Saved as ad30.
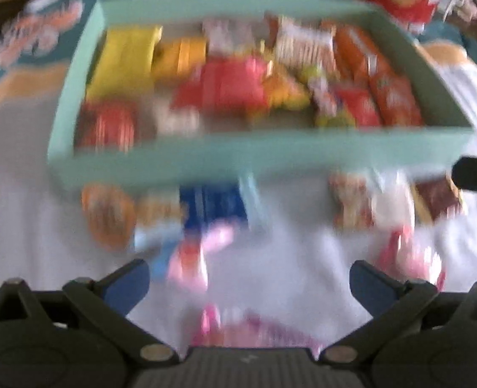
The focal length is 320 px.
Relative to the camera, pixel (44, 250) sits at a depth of 0.206m.
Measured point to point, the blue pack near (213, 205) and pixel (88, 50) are 0.215m apart.
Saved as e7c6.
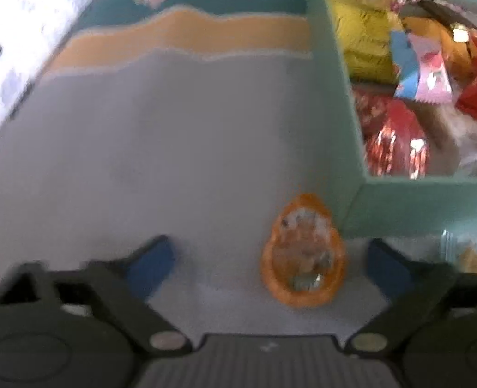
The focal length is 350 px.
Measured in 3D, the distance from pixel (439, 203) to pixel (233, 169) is 0.106m.
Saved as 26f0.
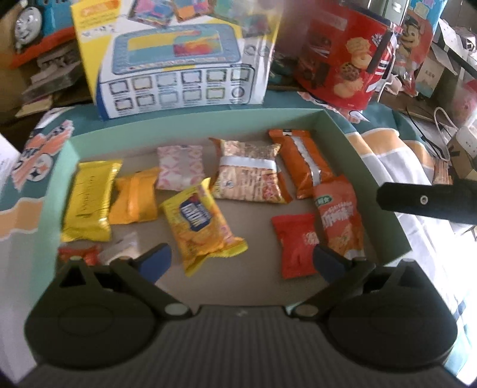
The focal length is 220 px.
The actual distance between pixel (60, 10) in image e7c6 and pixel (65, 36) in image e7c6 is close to 0.028m.
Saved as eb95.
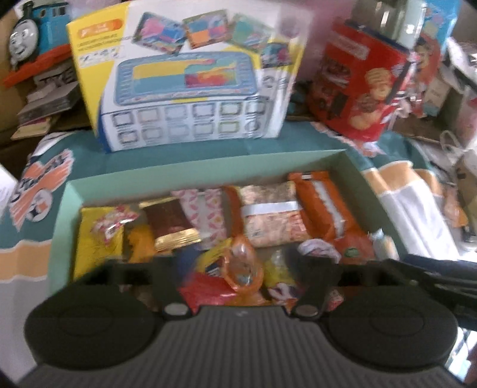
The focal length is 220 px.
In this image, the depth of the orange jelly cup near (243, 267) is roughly 0.201m.
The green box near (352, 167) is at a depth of 0.283m.
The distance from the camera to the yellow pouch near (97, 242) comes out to 0.204m.
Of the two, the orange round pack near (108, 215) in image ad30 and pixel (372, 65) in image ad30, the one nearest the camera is the orange round pack near (108, 215) in image ad30.
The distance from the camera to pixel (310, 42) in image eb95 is 0.436m.
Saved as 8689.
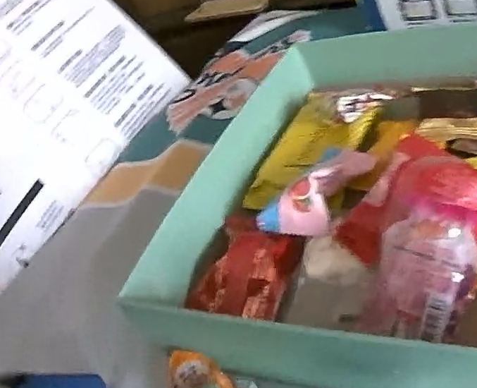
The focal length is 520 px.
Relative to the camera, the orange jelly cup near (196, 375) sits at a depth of 0.250m.
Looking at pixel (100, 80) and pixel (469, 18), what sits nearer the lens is pixel (469, 18).
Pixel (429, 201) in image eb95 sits 0.332m from the camera.
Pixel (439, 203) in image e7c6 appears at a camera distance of 0.129m.
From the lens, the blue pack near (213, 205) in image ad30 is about 0.212m away.
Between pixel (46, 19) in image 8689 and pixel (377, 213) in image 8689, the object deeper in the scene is pixel (46, 19) in image 8689.
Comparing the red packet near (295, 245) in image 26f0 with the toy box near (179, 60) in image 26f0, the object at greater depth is the toy box.
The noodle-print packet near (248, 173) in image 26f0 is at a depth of 0.246m.
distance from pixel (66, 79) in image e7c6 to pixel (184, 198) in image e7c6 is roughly 0.147m
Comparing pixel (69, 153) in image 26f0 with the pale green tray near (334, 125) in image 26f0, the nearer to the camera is pixel (69, 153) in image 26f0.
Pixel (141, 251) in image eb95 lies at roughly 0.205m from the camera.
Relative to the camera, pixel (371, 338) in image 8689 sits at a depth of 0.173m.
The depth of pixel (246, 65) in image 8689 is 0.528m.
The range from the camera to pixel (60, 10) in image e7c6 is 0.268m.
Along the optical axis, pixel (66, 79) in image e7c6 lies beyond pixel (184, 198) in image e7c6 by 0.054m.
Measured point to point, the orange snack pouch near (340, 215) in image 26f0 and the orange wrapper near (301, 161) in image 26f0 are 0.088m apart.
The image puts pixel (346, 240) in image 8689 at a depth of 0.257m.
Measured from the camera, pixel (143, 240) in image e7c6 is 0.169m away.
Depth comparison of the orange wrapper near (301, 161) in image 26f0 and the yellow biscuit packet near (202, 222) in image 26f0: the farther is the orange wrapper.
